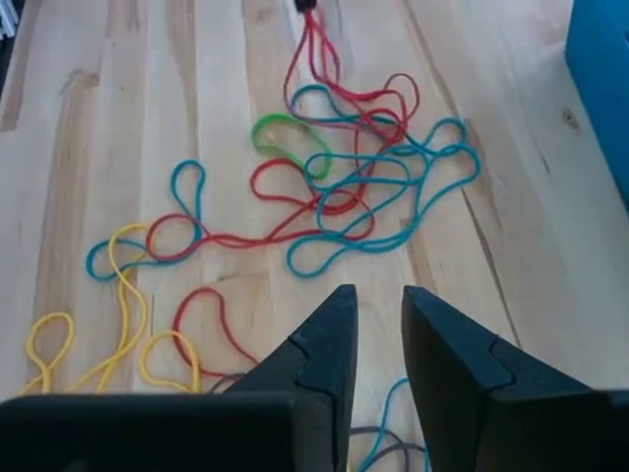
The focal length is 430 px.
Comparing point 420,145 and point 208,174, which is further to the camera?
point 208,174

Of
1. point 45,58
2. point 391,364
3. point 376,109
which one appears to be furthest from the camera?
point 45,58

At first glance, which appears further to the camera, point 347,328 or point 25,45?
point 25,45

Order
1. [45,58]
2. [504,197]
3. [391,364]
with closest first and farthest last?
1. [391,364]
2. [504,197]
3. [45,58]

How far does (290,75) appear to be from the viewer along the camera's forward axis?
13.48 inches

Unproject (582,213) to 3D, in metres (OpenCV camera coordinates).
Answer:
(0.160, -0.013, 0.243)

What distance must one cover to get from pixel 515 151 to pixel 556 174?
0.096ft

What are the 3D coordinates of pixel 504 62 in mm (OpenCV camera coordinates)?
(140, -128, 303)

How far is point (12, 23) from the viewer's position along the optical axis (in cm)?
44.9

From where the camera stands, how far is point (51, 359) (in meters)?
0.280

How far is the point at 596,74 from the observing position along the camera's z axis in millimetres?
244

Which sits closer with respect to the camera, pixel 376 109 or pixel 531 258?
pixel 531 258

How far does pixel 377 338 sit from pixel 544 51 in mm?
242

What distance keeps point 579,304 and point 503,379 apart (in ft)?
0.659

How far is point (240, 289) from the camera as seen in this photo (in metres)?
0.272

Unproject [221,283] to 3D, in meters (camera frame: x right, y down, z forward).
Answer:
(-0.059, 0.030, 0.277)

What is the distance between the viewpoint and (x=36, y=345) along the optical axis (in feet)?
0.940

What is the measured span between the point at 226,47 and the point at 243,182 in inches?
5.58

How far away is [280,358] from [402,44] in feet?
1.060

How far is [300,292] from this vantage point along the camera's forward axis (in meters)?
0.263

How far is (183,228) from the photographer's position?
30.1 centimetres

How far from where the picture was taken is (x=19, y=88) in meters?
0.408

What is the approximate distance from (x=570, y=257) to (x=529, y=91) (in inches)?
4.94
